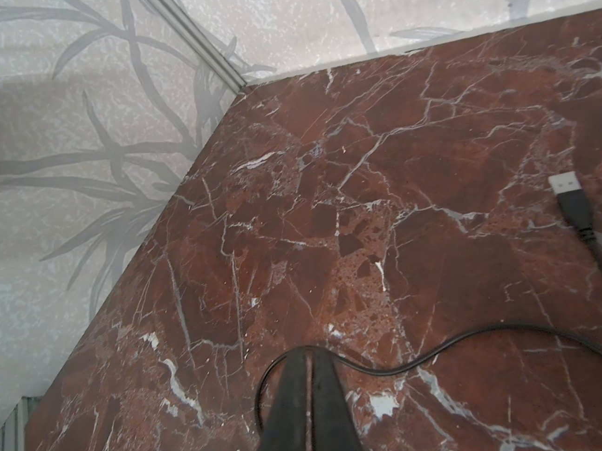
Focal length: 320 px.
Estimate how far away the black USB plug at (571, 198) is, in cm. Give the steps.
Actual span ~ 4.9 cm
Edge pixels: (561, 174), (589, 241)
Apparent span = sqrt((589 - 561)**2 + (241 - 174)**2) = 73 px
Distance from the camera = focal length * actual span / apparent span = 320 * 4.9 / 73 = 21.5 cm
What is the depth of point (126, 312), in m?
0.52
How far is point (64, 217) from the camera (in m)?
0.60
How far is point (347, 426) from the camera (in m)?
0.06
